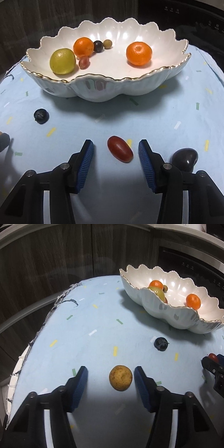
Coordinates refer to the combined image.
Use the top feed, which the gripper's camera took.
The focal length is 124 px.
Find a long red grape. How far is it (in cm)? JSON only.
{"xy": [119, 149], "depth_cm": 11.3}
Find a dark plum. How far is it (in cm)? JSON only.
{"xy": [184, 158], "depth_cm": 9.5}
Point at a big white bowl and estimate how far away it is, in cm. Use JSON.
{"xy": [114, 89], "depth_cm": 11.2}
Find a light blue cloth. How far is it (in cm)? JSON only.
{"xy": [184, 115], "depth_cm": 14.7}
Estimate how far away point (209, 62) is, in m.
0.230
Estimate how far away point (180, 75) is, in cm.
20.4
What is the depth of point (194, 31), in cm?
30.1
